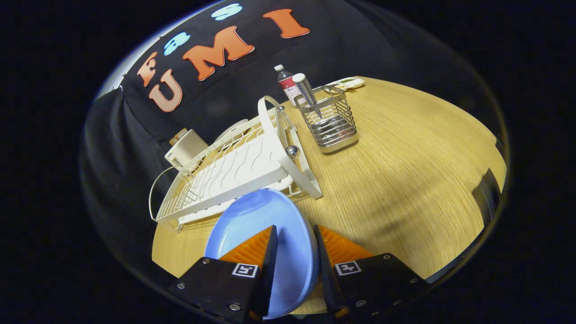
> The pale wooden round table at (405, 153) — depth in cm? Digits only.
16.3
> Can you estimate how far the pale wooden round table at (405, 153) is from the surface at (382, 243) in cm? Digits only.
14.2
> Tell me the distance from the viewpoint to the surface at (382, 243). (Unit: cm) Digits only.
10.8
